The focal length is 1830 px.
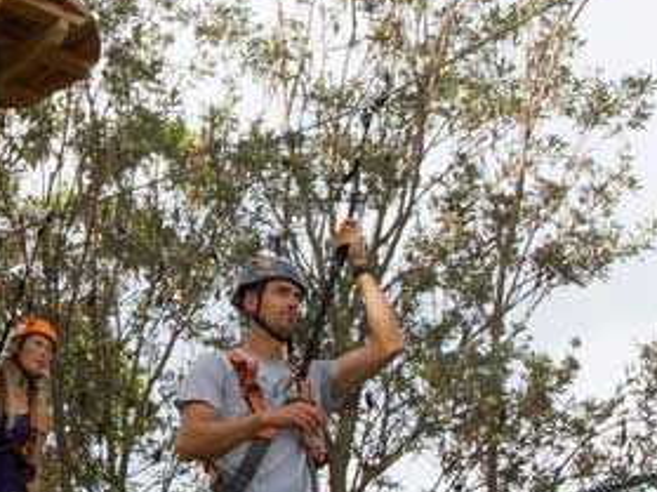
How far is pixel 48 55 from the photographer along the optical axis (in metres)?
4.85

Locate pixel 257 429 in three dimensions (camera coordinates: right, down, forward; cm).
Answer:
(-13, 34, 337)

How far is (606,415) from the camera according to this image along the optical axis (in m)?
10.5

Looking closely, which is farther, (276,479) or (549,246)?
(549,246)

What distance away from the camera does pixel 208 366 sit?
3535 mm

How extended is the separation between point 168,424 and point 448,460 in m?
1.58

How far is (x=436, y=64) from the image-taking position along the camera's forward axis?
10.8 meters

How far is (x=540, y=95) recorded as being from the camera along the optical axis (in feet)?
36.3

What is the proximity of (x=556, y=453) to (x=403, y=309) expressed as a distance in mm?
1176

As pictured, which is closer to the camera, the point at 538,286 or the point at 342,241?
the point at 342,241

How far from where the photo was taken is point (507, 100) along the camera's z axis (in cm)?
1099

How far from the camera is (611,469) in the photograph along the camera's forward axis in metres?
10.3

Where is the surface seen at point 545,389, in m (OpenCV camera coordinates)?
(1.20, 0.80, 10.31)

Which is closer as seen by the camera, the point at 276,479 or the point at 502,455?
the point at 276,479

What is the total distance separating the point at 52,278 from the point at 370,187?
6.28ft

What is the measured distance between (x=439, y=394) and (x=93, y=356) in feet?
6.44

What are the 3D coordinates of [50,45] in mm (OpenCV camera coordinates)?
(-735, -530, 4797)

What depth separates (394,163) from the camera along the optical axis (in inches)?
421

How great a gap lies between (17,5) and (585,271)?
21.6 feet

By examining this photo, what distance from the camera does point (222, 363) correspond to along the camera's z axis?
3.57 metres

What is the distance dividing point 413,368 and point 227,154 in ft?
5.35
